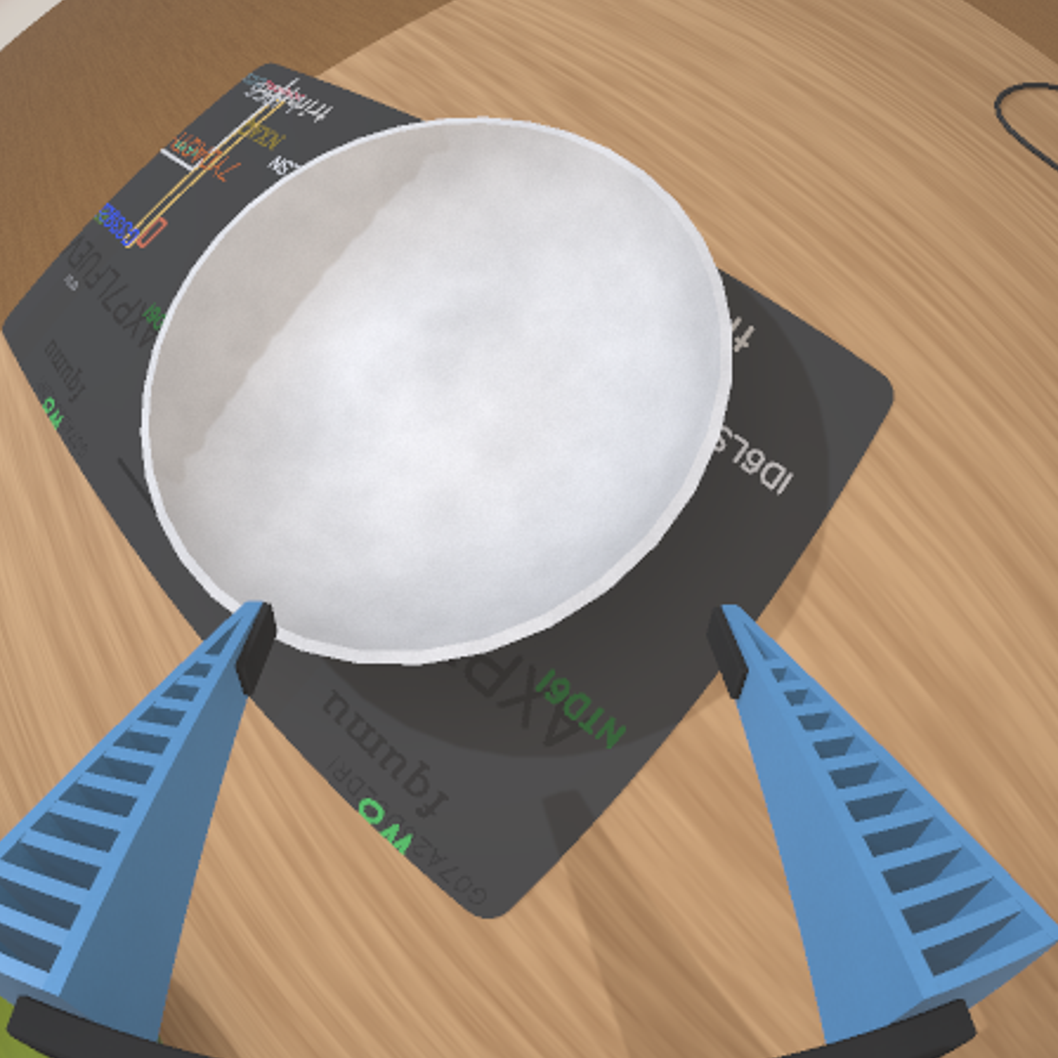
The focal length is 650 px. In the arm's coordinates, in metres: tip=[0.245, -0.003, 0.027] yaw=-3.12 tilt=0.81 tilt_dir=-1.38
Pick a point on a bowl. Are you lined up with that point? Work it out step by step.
Bowl: at (438, 390)
Where the gripper would land, going straight down: (508, 634)
Gap right in the picture ≈ -0.027 m
Gap up in the picture ≈ 0.077 m
Picture right, in the arm's axes = (cos(yaw), sin(yaw)) = (cos(-3.12), sin(-3.12)) = (-1.000, -0.022)
Picture up, in the arm's axes = (-sin(yaw), cos(yaw)) = (0.022, -1.000)
Move = gap right × picture right + gap up × picture up = -0.027 × (-1.000, -0.022) + 0.077 × (0.022, -1.000) = (0.029, -0.076) m
New position = tip + move = (0.245, -0.003) + (0.029, -0.076) = (0.274, -0.079) m
Length of the move = √(0.029² + (-0.076)²) = 0.081 m
Lined up (within 0.02 m)? 0.081 ≥ 0.02, so no
